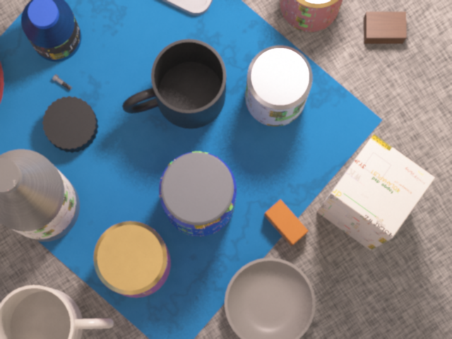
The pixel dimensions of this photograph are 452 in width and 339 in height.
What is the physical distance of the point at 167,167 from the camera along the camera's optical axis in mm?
1402

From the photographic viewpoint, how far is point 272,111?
142.4 cm

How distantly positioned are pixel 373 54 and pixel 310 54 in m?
0.069

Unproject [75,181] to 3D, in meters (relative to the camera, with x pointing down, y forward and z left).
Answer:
(0.013, 1.514, 0.163)

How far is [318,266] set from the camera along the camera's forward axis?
150.6cm

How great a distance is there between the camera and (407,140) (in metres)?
1.523

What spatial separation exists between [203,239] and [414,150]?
0.251 meters

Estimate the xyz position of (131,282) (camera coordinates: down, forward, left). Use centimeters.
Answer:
(11.3, 139.2, 9.4)

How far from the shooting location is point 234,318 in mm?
1483

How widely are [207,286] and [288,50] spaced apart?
0.906ft

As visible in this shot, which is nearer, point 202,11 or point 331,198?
point 331,198

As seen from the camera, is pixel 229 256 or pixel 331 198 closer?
pixel 331 198

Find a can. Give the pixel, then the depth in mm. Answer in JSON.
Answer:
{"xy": [132, 259], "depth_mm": 1395}

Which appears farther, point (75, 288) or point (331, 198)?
point (75, 288)

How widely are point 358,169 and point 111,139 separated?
0.321 m

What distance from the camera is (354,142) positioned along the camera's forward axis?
152.1 centimetres

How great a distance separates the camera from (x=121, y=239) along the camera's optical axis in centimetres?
139.7

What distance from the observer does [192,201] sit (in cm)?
138.0
